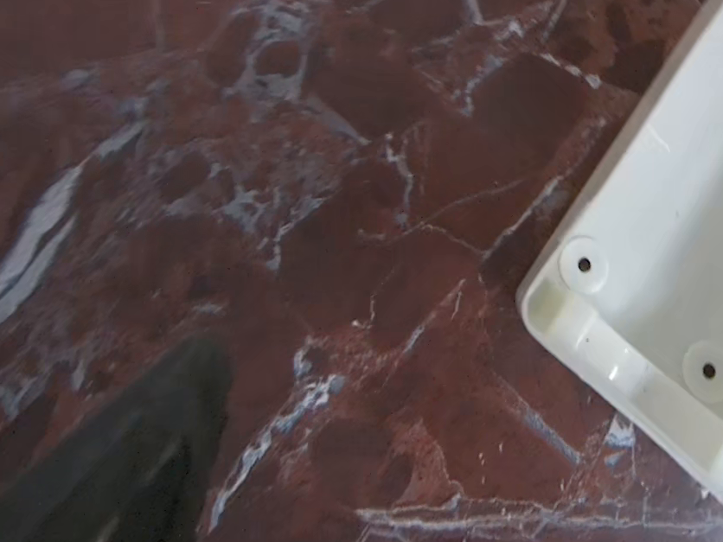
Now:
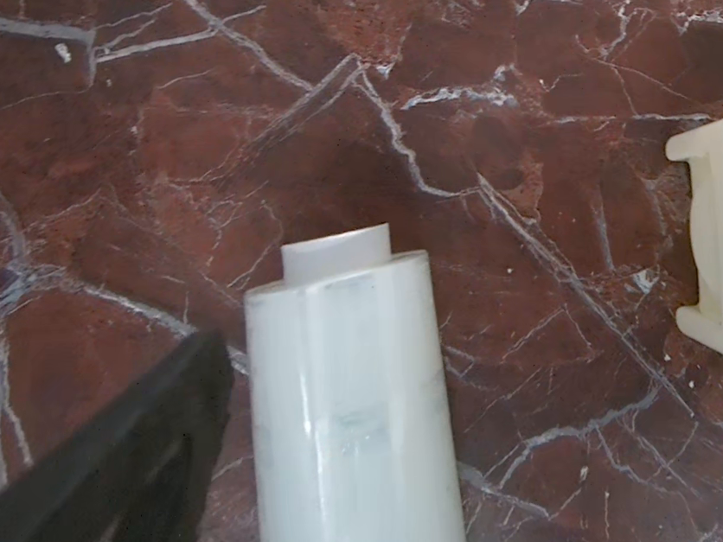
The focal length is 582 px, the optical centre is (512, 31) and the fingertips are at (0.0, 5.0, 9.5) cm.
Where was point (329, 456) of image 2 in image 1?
out of view
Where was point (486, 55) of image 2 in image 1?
[270, 358]
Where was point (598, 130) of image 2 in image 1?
[455, 313]
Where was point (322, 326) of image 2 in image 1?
out of view
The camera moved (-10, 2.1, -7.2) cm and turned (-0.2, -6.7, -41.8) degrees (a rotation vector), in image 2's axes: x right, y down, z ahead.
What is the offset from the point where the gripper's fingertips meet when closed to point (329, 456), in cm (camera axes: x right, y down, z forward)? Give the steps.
Same point in image 1: out of view, so can't triangulate
Depth ≈ 18.8 cm
Right of the camera ≈ -5.9 cm
Down from the camera ≈ 12.9 cm
Offset = (right, down, depth) - fingertips = (-5.9, 12.9, 18.8) - (0.0, 5.0, 9.5) = (-5.9, 7.9, 9.3) cm
Would closing now pinch that exact spot? no
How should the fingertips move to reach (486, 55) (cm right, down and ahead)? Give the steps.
Same point in image 1: (270, 358)
Lens distortion: small
Corrected for the turn = (270, 358) rotated by (0.2, 6.7, 41.8) degrees = (198, 130)
Parallax in x = 198 - 486 = -288 px
Pixels from centre = 198 - 512 = -314 px
Depth = (focal length · move right - pixels from centre · move ahead) / parallax = (582 · (-10) - (-314) · (-7.2)) / (-288) = (-5820 - 2260.8) / (-288) = -8080.8 / (-288) = 28.1 cm
Right of the camera = (x - centre x) · depth / focal length = (486 - 512) · 28.1 / 582 = -1.3 cm
Down from the camera = (y - centre y) · depth / focal length = (55 - 31) · 28.1 / 582 = 1.2 cm
Offset = (right, down, depth) - fingertips = (-1.3, 1.2, 28.1) - (0.0, 5.0, 9.5) = (-1.3, -3.8, 18.6) cm
Would closing now pinch that exact spot? no
